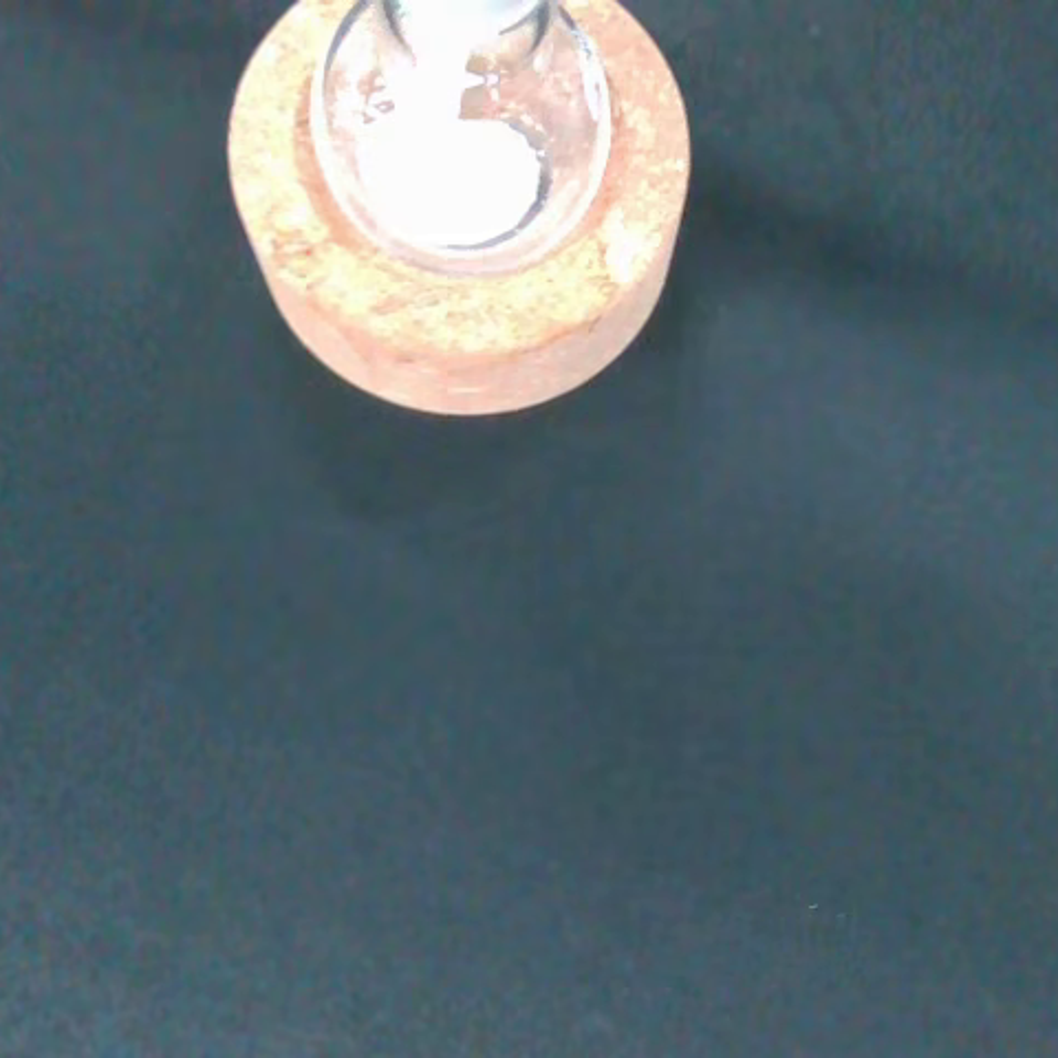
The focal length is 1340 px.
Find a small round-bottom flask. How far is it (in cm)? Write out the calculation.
Position in the image: (459, 111)
Endpoints: (311, 137), (609, 137)
Size in pixels = 609 - 311 = 298 px
Physical size: about 4.9 cm
Depth = focal length * physical size / size in pixels = 1340 * 4.9 / 298 = 22.0 cm
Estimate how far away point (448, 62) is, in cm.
20.3
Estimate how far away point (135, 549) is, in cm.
23.7
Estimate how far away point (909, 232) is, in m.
0.266
